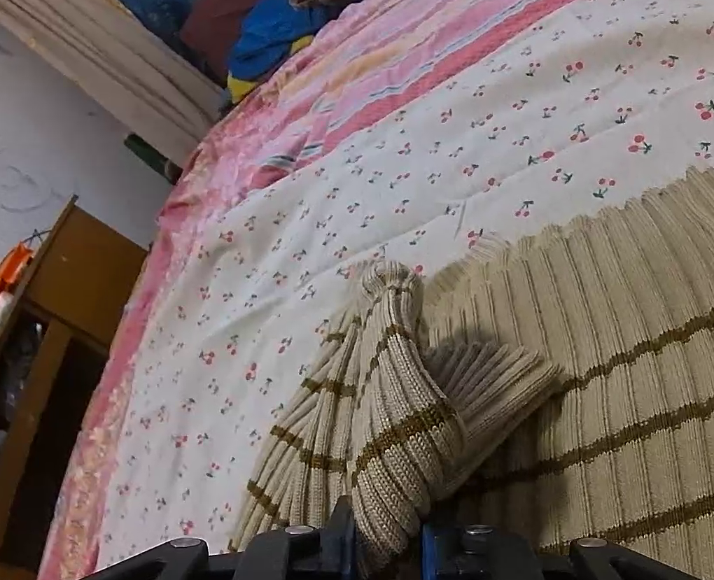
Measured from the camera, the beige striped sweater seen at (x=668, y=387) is 0.136 m away.
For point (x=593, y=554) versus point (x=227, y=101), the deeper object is point (x=227, y=101).
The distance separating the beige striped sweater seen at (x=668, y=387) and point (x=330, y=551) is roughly 0.113 m.
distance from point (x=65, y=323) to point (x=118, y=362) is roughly 0.633 m
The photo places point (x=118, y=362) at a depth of 0.773 m.
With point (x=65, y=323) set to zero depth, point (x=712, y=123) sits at -1.035 m.
